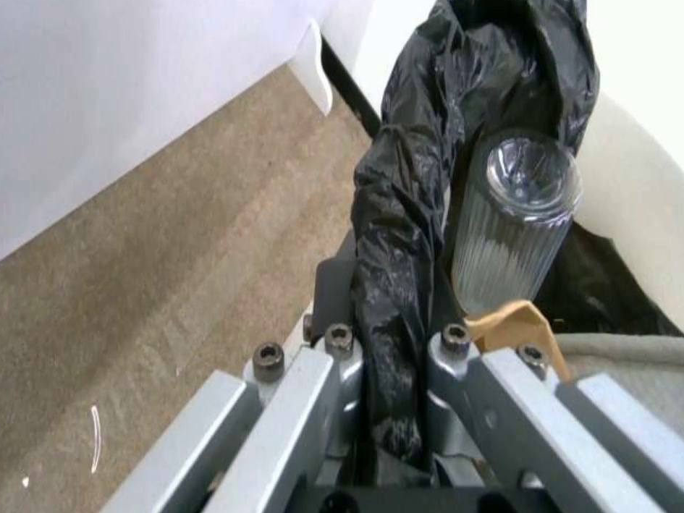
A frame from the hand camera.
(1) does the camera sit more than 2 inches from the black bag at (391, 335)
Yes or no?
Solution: Yes.
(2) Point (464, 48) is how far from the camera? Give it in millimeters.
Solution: 143 millimeters.
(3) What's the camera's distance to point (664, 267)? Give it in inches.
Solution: 31.9 inches.
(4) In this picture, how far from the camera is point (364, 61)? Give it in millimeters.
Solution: 870 millimeters.
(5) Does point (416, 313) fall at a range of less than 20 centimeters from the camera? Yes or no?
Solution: Yes.
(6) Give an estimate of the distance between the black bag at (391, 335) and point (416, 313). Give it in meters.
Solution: 0.009 meters.
